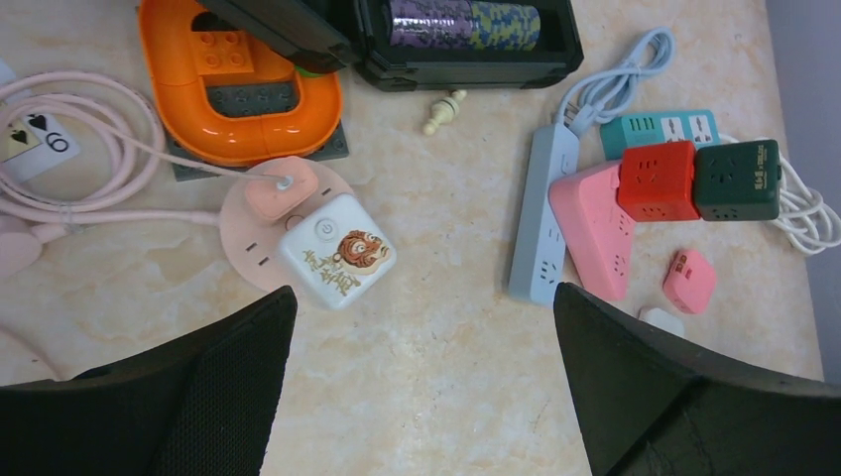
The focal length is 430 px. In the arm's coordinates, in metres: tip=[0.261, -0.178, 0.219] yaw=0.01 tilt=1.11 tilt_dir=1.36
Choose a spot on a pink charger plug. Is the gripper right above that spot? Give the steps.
Pink charger plug: pixel (690, 278)
Where the gripper would land: (348, 305)
Gap right in the image ≈ 0.403 m
Gap up in the image ≈ 0.039 m
Image right, in the arm's axes = (cos(yaw), sin(yaw)) = (cos(0.01), sin(0.01)) = (1.000, 0.010)
Image up, in the arm's axes = (-sin(yaw), cos(yaw)) = (-0.010, 1.000)
Move = gap right · image right + gap up · image up = 0.403 · (1.000, 0.010) + 0.039 · (-0.010, 1.000) = (0.403, 0.043) m
Goal = tip + move = (0.261, -0.178) + (0.403, 0.043) = (0.664, -0.135) m
Distance to move = √(0.403² + 0.043²) = 0.405 m
Lined up (within 0.02 m)? 0.405 ≥ 0.02, so no
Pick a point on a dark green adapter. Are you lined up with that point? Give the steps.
Dark green adapter: pixel (737, 168)
Where the gripper would land: (348, 305)
Gap right in the image ≈ 0.315 m
Gap up in the image ≈ 0.118 m
Image right, in the arm's axes = (cos(yaw), sin(yaw)) = (cos(0.01), sin(0.01)) = (1.000, 0.010)
Image up, in the arm's axes = (-sin(yaw), cos(yaw)) = (-0.010, 1.000)
Move = gap right · image right + gap up · image up = 0.315 · (1.000, 0.010) + 0.118 · (-0.010, 1.000) = (0.314, 0.121) m
Goal = tip + move = (0.261, -0.178) + (0.314, 0.121) = (0.575, -0.057) m
Distance to move = √(0.314² + 0.121²) = 0.337 m
Lined up (within 0.02 m)? 0.337 ≥ 0.02, so no
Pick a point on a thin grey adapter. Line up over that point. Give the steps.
Thin grey adapter: pixel (552, 161)
Where the gripper would land: (348, 305)
Gap right in the image ≈ 0.196 m
Gap up in the image ≈ 0.137 m
Image right, in the arm's axes = (cos(yaw), sin(yaw)) = (cos(0.01), sin(0.01)) = (1.000, 0.010)
Image up, in the arm's axes = (-sin(yaw), cos(yaw)) = (-0.010, 1.000)
Move = gap right · image right + gap up · image up = 0.196 · (1.000, 0.010) + 0.137 · (-0.010, 1.000) = (0.195, 0.139) m
Goal = tip + move = (0.261, -0.178) + (0.195, 0.139) = (0.456, -0.039) m
Distance to move = √(0.195² + 0.139²) = 0.239 m
Lined up already (within 0.02 m)? 0.239 ≥ 0.02, so no
